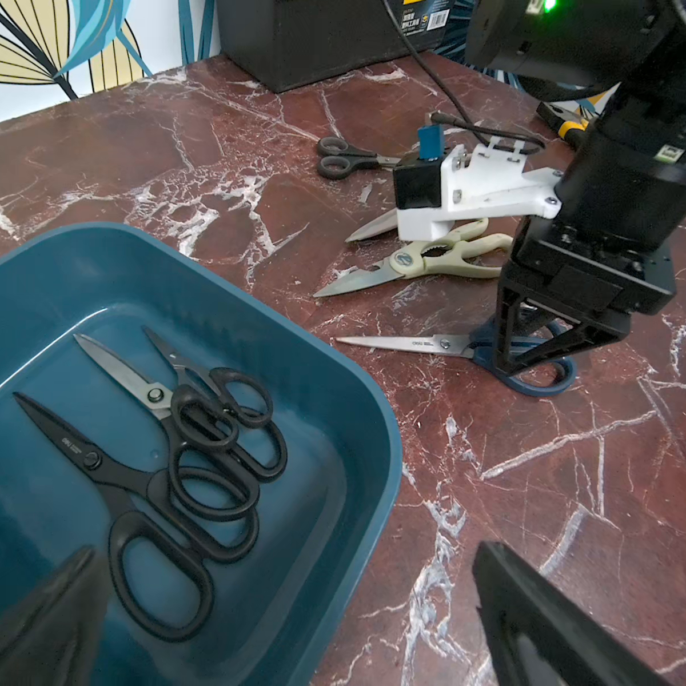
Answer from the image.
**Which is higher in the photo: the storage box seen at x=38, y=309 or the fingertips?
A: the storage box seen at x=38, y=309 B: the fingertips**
A: the storage box seen at x=38, y=309

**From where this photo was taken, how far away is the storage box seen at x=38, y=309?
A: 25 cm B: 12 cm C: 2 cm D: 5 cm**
A: 25 cm

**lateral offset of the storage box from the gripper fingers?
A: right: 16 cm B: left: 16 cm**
B: left: 16 cm

